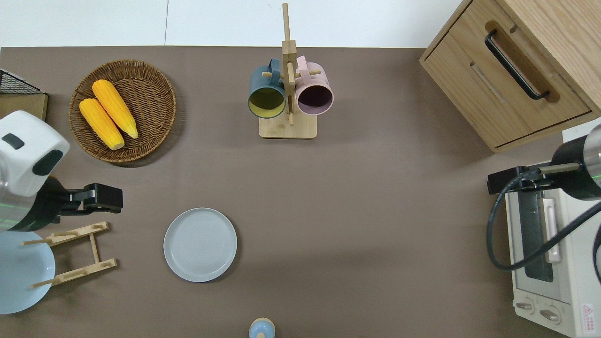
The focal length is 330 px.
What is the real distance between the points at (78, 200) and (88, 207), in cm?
3.0
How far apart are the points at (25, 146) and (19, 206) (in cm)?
6.1
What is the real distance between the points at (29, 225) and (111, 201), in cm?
9.3
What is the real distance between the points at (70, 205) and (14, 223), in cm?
6.6
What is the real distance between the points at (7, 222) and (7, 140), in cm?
8.3
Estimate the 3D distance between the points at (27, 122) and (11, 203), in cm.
8.6
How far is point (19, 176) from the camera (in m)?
0.316
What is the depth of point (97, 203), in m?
0.420
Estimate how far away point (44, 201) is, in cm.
36.6
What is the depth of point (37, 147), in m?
0.330
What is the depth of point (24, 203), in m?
0.333
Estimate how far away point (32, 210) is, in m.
0.353
